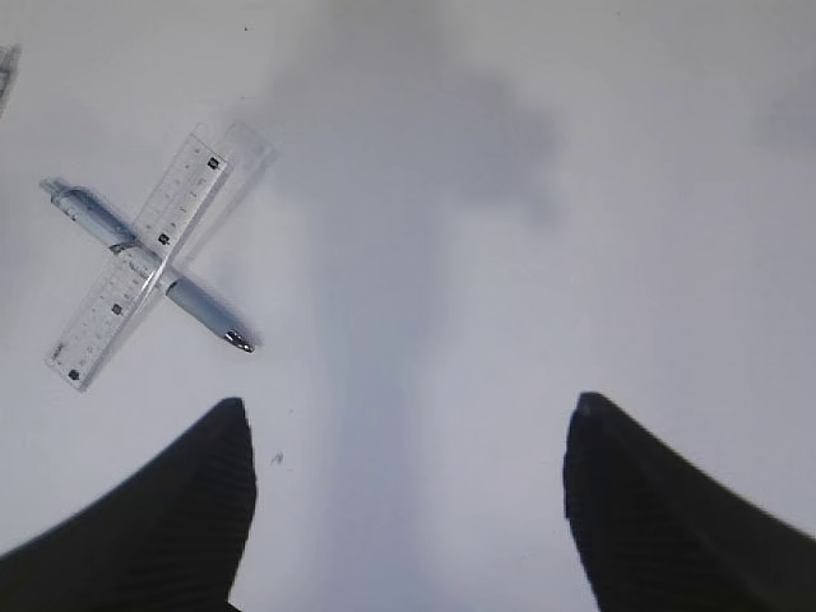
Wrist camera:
Q1. Compared with 1 centimetre, is the ruler at <196, 172> wider? (Y/N)
A1. Y

Q2. Which way does the pen at <78, 203> need to move, left or right, to be horizontally centred in the photo?
A2. right

Q3. How should the ruler at <196, 172> be displaced, using the camera's left/right, up/down and forward/back directions, so that it sits where the pen at <78, 203> is?
A3. left: 7.1 centimetres, down: 1.3 centimetres, forward: 2.1 centimetres

